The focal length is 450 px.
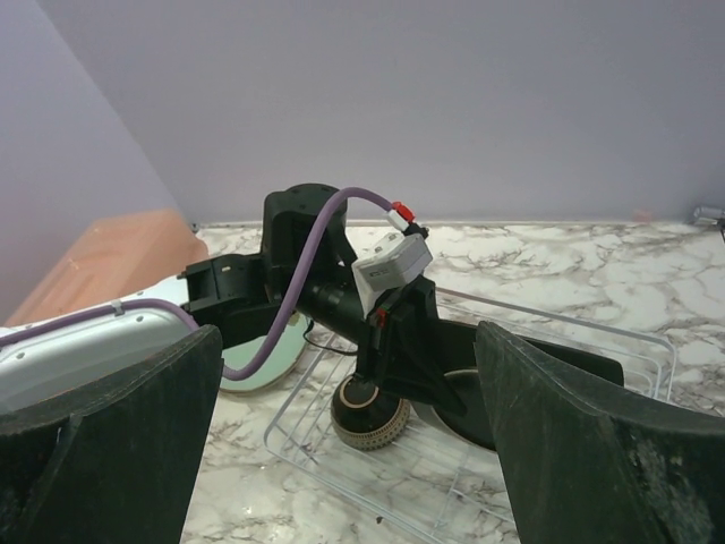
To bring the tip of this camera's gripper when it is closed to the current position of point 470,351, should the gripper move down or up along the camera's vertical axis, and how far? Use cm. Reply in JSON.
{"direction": "down", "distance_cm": 4.6}

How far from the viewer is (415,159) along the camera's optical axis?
85.2cm

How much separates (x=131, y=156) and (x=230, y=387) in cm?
64.3

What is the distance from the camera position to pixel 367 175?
91.3 cm

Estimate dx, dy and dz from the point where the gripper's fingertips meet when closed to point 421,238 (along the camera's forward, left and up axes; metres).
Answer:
(0.190, -0.049, 0.047)

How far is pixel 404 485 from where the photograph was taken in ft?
1.881

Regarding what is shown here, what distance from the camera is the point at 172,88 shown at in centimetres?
90.4

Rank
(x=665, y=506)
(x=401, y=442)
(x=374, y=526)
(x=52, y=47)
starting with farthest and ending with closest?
(x=52, y=47), (x=401, y=442), (x=374, y=526), (x=665, y=506)

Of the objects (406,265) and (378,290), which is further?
(378,290)

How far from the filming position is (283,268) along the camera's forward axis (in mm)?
386

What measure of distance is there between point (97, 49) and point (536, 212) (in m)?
0.931

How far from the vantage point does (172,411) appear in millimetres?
109

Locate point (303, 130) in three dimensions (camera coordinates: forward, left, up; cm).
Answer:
(88.4, 12.4, 28.6)

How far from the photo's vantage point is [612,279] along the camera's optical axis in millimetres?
716

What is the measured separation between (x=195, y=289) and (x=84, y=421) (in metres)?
0.333

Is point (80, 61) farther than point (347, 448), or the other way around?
point (80, 61)

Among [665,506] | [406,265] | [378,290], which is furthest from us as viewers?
[378,290]

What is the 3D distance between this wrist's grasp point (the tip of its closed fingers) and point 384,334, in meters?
0.225

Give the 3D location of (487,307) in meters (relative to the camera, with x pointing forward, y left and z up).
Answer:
(0.739, -0.203, -0.055)

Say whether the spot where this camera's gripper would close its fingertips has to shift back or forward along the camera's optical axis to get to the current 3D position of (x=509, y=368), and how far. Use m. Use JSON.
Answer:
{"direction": "back", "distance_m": 0.037}

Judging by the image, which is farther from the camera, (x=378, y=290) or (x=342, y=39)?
(x=342, y=39)

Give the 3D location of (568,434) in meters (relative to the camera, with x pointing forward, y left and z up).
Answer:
(0.080, -0.037, -0.029)

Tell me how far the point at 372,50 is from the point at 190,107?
425 millimetres

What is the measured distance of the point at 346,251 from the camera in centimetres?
40.1

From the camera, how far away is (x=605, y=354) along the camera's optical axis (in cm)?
63.0

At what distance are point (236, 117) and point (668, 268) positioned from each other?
32.98 inches

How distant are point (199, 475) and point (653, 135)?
86.7 centimetres
